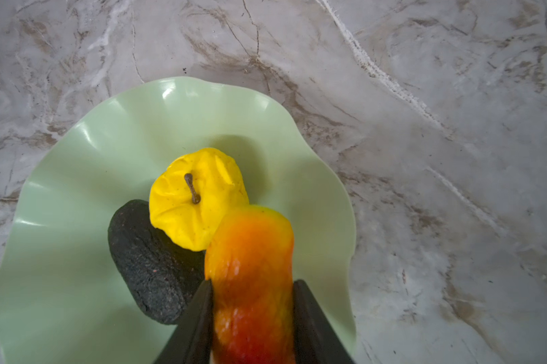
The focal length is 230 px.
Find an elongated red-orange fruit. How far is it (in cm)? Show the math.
Location: (248, 258)
Edge pixels: (213, 287), (292, 286)
Size in the image = sqrt((292 - 213)**2 + (287 - 286)**2) = 79 px
Real size ~ 2.9 cm
Depth = focal length * real size / size in the image = 230 * 2.9 / 79 = 8.4 cm
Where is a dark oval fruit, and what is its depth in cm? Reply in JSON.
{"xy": [160, 269], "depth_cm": 14.7}
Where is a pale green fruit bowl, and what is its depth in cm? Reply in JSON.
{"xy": [67, 318], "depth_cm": 15.5}
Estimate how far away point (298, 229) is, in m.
0.154
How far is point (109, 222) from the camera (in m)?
0.187
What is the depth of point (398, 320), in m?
0.165
